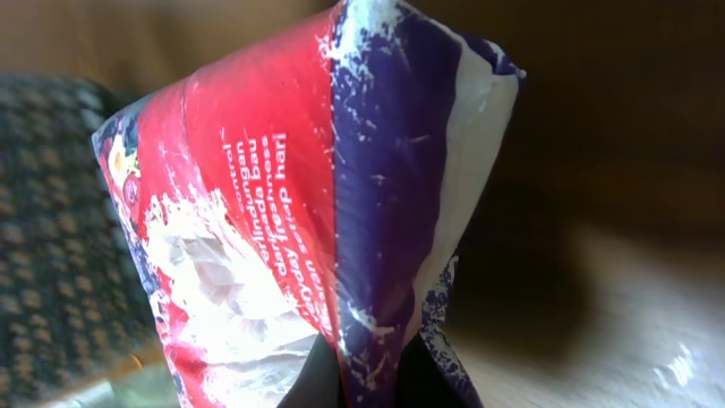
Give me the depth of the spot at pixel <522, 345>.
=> The depth is 11.9 cm.
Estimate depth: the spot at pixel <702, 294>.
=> Looks like 8.2 cm.
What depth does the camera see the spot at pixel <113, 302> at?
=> 44.1 cm.
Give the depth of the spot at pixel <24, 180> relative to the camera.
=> It's roughly 37.8 cm from the lens.
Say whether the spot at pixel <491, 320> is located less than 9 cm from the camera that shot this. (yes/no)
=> No.
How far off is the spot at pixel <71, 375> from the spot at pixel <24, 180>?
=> roughly 22.5 cm
